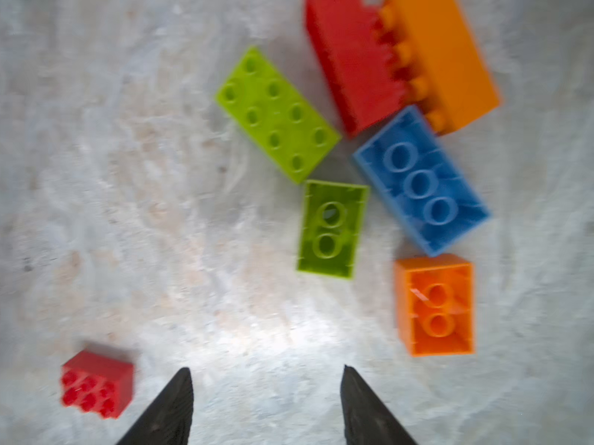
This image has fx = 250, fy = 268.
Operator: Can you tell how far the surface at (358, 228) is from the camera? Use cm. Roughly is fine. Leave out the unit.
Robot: 14
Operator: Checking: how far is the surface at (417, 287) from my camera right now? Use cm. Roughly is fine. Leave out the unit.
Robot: 15
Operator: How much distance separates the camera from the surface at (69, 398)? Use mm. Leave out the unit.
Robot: 164
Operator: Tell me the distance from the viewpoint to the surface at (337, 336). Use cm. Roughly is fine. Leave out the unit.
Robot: 17
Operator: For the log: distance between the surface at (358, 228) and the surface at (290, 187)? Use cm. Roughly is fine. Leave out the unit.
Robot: 5
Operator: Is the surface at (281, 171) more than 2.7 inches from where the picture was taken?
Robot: yes
